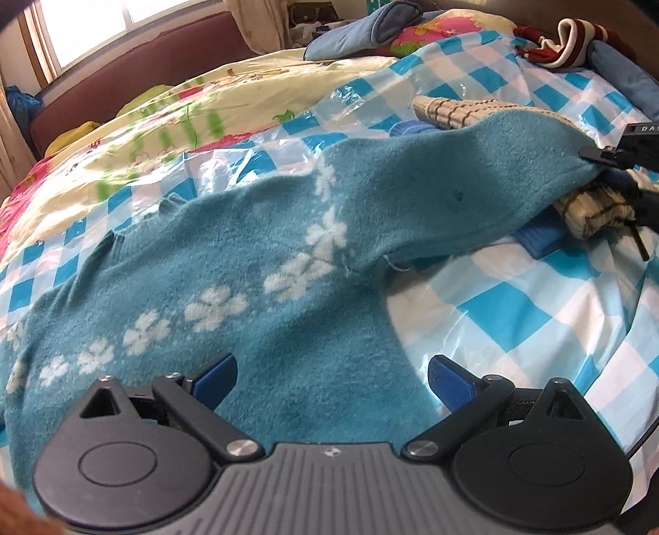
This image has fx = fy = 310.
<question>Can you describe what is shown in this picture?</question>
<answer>A gripper with black jaws is in front of a knitted garment with white flowers spread on a plastic covering, with folded cloth items behind it and another black gripper at the right.</answer>
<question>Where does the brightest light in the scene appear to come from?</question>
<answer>Daylight comes through the window at the upper left.</answer>
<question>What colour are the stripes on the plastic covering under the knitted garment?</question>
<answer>It's checked, not striped.</answer>
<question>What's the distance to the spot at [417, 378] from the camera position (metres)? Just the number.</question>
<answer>0.185</answer>
